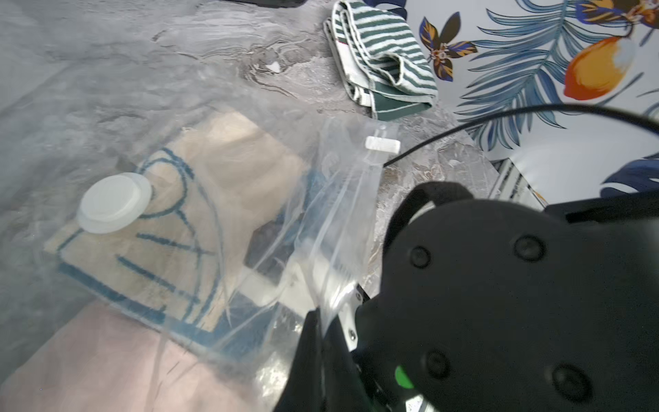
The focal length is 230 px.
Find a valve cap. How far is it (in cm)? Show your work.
Location: (114, 203)
Edge pixels: (102, 179), (125, 226)
Size in pixels = √((125 - 102)² + (226 - 179)²) = 52 px
Actual size ≈ 4.8 cm
Depth = focal length · actual size / size in pixels = 230 · 4.8 / 52 = 21.2 cm
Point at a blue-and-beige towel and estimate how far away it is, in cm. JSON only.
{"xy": [213, 186], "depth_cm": 25.9}
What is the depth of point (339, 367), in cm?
6.6
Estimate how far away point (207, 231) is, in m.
0.24
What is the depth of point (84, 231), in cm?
20.6
